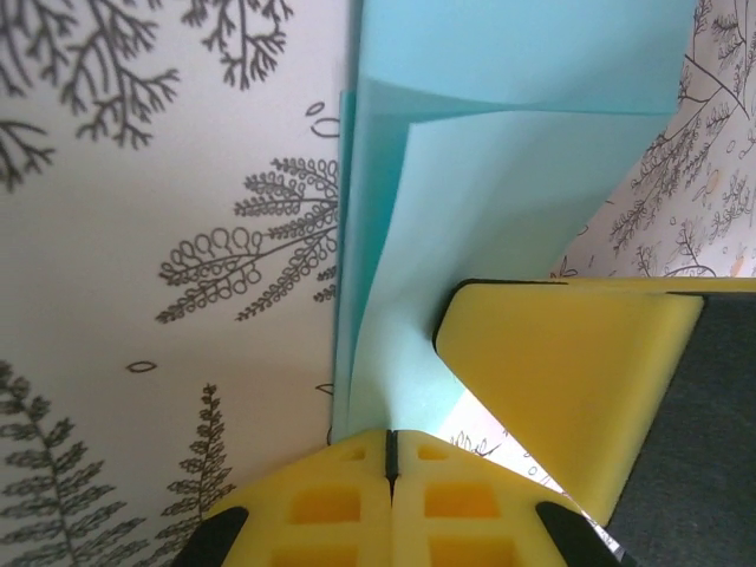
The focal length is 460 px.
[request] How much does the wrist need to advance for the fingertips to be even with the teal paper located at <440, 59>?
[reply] 0.3 inches.
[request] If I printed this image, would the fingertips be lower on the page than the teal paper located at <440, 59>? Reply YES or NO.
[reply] YES.
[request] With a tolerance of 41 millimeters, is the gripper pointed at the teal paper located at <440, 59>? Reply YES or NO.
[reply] NO
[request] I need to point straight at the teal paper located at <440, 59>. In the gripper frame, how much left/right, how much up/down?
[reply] Right by 0.3 inches; up by 2.8 inches.
